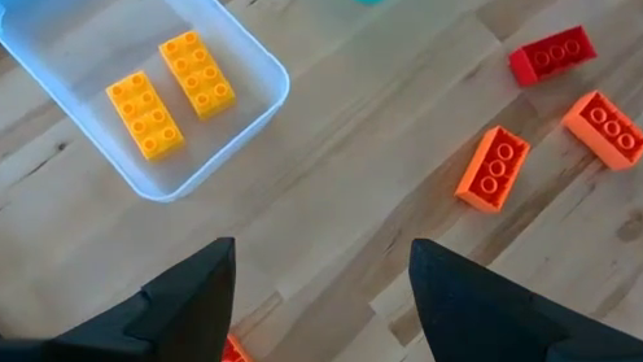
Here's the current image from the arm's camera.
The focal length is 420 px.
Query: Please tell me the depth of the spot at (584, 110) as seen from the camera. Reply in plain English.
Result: From where the picture was taken, the spot at (584, 110) is about 38.2 cm away.
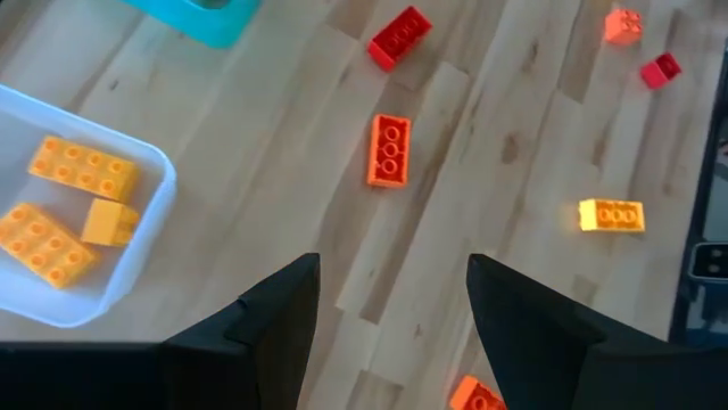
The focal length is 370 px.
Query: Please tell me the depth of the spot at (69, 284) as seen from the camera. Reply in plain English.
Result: From where the picture was taken, the spot at (69, 284) is about 27.4 cm away.
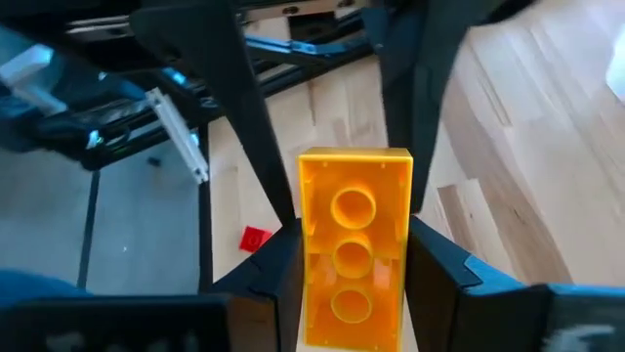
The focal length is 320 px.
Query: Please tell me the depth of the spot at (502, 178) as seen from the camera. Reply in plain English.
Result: From where the picture was taken, the spot at (502, 178) is about 34.2 cm away.
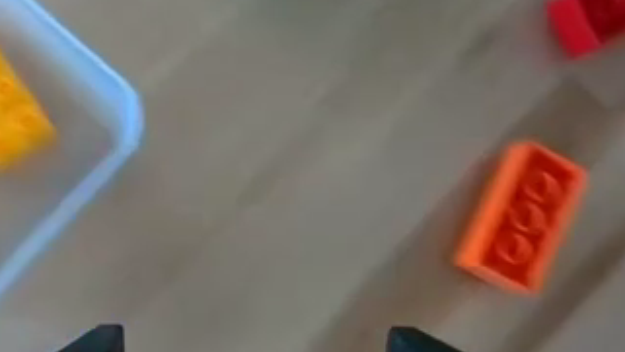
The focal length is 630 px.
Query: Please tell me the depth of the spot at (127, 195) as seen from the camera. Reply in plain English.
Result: From where the picture was taken, the spot at (127, 195) is about 28.6 cm away.
